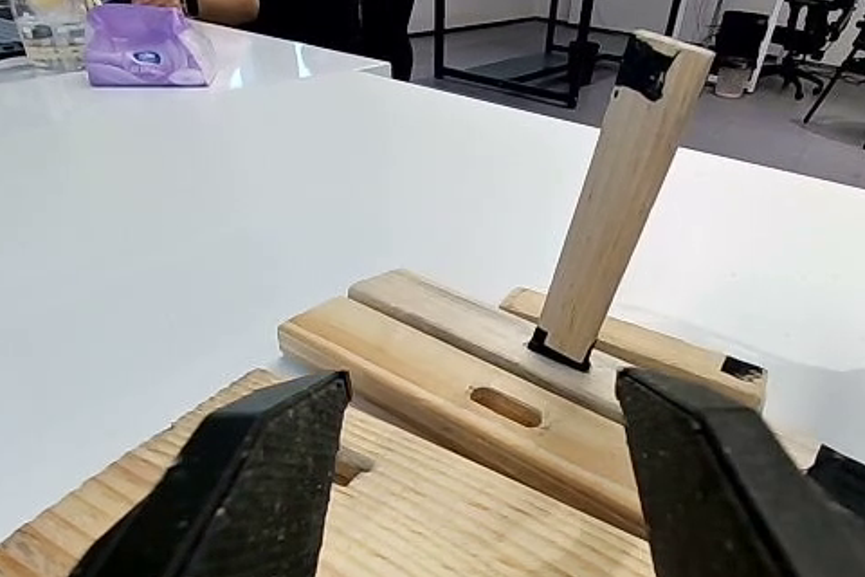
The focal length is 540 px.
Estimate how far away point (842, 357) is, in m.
0.29
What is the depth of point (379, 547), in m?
0.15
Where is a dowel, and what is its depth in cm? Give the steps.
Location: (633, 183)
Edge pixels: (584, 189), (649, 211)
Size in pixels = √((649 − 584)² + (211 − 189)²) = 69 px
True size ≈ 2.4 cm
Depth = focal length × true size / size in pixels = 540 × 2.4 / 69 = 18.8 cm
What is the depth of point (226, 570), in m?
0.06
